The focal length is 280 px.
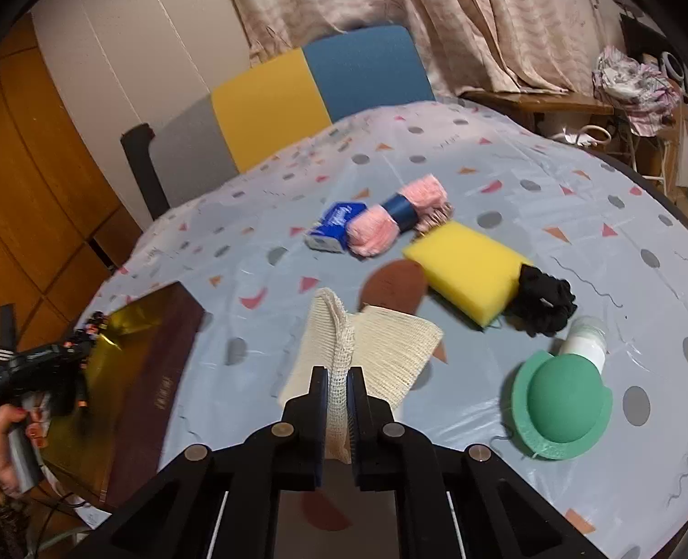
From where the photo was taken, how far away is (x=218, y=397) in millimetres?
219

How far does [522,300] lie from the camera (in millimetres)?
181

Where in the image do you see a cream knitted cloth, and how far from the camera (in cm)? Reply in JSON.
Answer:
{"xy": [382, 343], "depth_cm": 15.3}

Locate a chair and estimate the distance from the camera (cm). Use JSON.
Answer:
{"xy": [301, 97], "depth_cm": 80.6}

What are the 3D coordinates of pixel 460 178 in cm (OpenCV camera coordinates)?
(16.8, -14.9, 36.3)

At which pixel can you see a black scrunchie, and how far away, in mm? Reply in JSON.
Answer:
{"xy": [541, 297], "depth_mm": 157}

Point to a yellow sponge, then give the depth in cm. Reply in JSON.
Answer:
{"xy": [468, 266], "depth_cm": 21.1}

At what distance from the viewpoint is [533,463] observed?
11.0 cm

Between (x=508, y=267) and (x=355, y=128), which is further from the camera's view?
(x=355, y=128)

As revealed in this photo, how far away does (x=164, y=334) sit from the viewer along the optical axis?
0.801ft

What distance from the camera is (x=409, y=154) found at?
44.4 centimetres

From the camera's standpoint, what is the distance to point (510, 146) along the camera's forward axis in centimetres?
38.6

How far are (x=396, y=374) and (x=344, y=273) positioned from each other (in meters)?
0.172

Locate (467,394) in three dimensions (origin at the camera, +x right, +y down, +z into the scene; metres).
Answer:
(0.084, 0.076, 0.164)

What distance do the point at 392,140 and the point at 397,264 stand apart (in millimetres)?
369

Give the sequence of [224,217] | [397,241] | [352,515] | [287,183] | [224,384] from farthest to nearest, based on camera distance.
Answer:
[287,183], [224,217], [397,241], [224,384], [352,515]

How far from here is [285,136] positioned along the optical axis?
2.876ft

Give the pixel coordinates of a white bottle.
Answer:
(586,339)

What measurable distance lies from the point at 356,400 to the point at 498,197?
322 mm

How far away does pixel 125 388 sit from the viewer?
27.4 cm

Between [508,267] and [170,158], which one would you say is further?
[170,158]

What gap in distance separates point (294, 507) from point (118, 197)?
178.8 centimetres

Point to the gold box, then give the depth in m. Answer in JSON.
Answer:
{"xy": [123, 348], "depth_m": 0.346}
